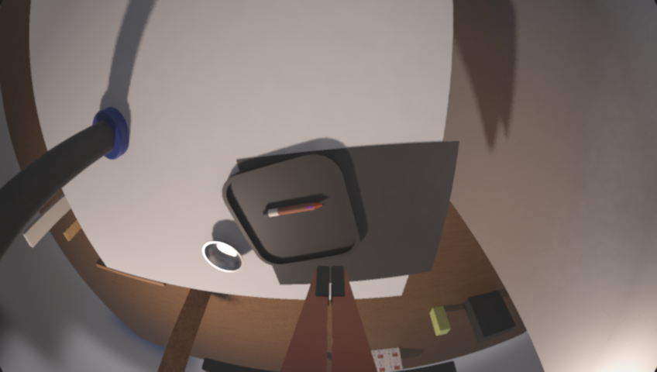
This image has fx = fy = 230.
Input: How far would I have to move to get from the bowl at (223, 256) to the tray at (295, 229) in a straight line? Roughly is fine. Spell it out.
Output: one hundred sixty-five millimetres
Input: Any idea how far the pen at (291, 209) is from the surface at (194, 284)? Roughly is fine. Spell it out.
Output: three hundred sixty-two millimetres
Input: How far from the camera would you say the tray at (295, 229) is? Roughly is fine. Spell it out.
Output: three hundred sixty-one millimetres
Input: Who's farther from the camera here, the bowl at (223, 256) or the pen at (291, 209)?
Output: the bowl
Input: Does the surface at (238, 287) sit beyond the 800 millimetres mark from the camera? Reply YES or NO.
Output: NO
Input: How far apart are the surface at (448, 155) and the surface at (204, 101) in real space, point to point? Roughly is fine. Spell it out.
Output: three hundred forty-one millimetres
